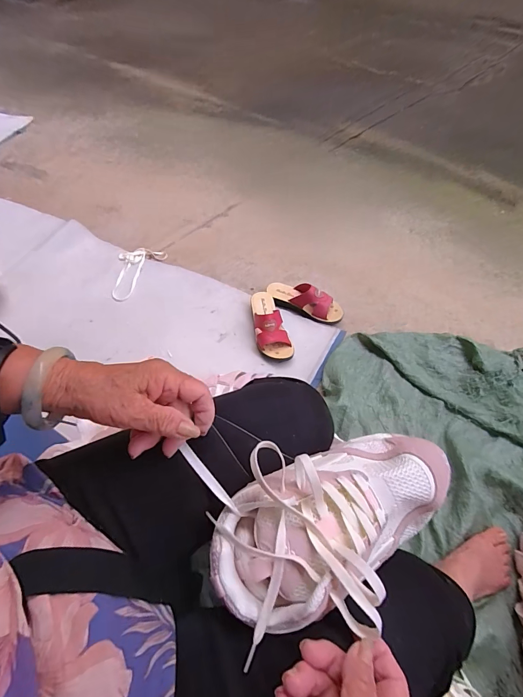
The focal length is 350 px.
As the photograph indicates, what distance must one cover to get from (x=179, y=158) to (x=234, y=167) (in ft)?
0.844

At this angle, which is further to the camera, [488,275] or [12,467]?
[488,275]

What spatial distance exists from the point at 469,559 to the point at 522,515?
17.4 cm

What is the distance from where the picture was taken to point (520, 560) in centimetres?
61.1

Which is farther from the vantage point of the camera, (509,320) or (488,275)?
(488,275)

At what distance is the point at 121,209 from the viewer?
1318 mm

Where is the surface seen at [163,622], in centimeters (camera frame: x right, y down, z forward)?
(-7.9, 22.0, 27.8)

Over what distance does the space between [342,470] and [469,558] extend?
1.554ft

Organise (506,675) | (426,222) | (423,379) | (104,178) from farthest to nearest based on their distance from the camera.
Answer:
(104,178) > (426,222) > (423,379) > (506,675)

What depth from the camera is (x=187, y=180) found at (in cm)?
143.6

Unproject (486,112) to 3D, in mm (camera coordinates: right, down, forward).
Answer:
(1064, -1114, 1637)

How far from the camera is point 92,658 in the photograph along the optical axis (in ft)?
0.706

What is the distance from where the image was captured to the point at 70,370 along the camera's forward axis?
26.5 centimetres

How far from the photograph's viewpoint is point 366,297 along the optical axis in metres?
1.041

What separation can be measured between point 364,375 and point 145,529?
67.2 centimetres

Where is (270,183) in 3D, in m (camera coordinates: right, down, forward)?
(0.040, -0.696, 1.466)

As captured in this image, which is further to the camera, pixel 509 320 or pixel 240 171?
pixel 240 171

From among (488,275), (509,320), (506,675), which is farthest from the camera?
(488,275)

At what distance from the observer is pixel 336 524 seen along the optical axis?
285 mm

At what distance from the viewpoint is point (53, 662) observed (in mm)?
198

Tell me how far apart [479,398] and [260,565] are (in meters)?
0.735

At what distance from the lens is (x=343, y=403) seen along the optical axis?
0.761 meters

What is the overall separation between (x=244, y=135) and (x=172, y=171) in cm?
48.0
